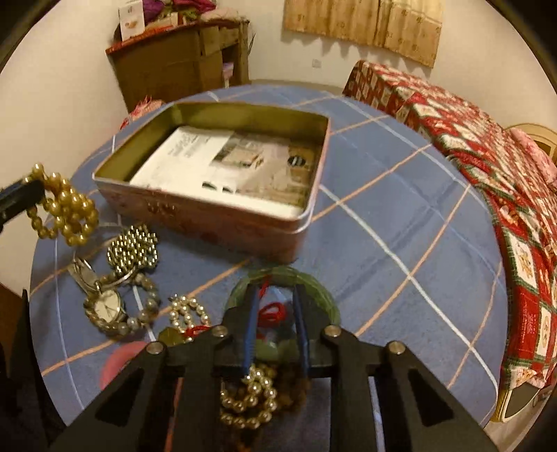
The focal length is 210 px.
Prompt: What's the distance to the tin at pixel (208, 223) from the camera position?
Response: That's 0.136 m.

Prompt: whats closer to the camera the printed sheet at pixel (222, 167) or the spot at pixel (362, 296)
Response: The spot at pixel (362, 296) is closer to the camera.

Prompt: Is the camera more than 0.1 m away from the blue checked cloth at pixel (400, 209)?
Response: yes

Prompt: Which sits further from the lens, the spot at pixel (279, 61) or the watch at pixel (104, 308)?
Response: That's the spot at pixel (279, 61).

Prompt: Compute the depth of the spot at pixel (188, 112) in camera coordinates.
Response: Somewhere near 0.225 m.

